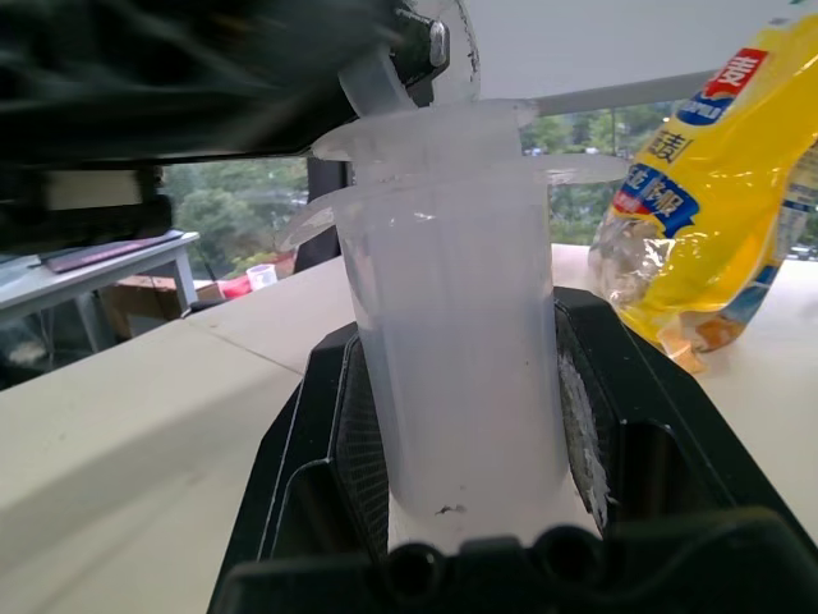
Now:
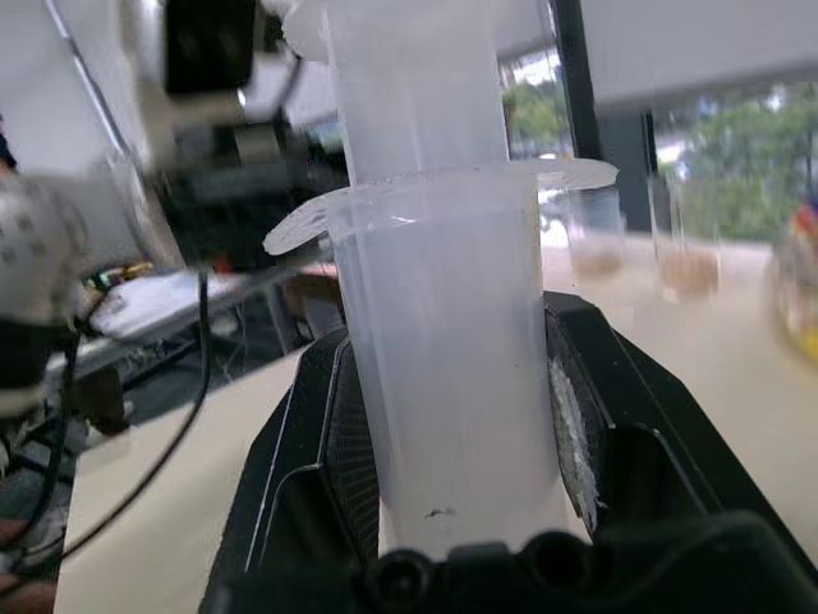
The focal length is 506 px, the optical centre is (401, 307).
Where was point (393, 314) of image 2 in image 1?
moved
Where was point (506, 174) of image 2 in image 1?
moved
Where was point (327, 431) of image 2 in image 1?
on the gripper
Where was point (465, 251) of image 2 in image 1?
moved
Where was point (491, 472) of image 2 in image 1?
moved
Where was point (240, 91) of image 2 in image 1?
out of view
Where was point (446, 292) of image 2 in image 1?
moved
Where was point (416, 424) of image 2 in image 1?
moved
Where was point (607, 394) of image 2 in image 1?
on the gripper
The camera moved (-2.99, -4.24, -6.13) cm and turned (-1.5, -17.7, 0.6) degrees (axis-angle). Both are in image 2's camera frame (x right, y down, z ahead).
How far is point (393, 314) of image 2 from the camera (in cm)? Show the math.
Match in image 1: it moved, so can't triangulate
Depth ≈ 7.8 cm
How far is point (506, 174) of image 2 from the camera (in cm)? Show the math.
Match in image 1: it moved, so can't triangulate
Depth ≈ 7.5 cm
